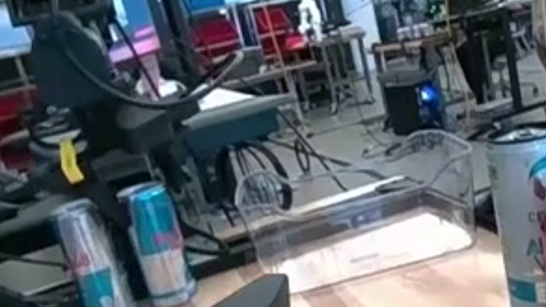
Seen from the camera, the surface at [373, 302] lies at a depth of 56 centimeters.
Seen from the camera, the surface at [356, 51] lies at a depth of 533 centimeters.
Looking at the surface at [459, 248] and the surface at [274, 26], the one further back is the surface at [274, 26].
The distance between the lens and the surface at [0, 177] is 137 centimeters.
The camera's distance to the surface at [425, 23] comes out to 518 centimeters.
